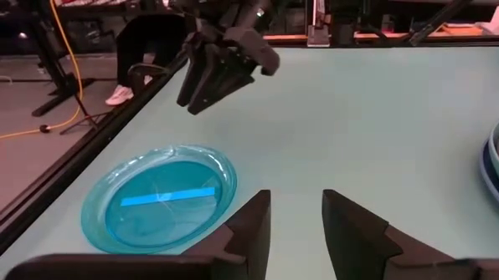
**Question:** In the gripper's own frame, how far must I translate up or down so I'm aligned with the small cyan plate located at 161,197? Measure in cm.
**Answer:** Down 9.2 centimetres

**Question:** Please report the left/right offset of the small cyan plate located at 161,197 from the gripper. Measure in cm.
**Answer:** Left 13.1 centimetres

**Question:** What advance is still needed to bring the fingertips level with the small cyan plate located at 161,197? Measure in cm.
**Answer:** 16.6 centimetres

